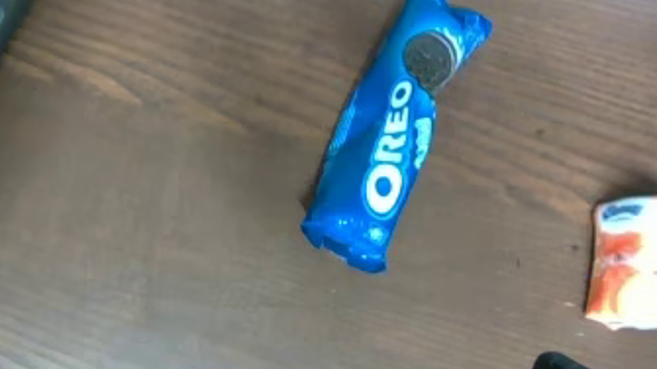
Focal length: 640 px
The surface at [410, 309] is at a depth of sixteen inches.
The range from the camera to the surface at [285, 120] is seventeen inches.
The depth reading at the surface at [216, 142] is sixteen inches.
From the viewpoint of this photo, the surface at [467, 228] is seventeen inches away.
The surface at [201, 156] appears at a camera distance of sixteen inches.
